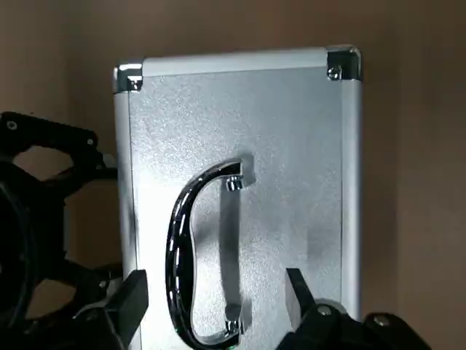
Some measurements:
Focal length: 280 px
What is the vector from the point where the gripper's fingertips close together to the chrome handle? Camera axes: x right, y down, z forward. Unit: mm.

(-20, -12, -5)

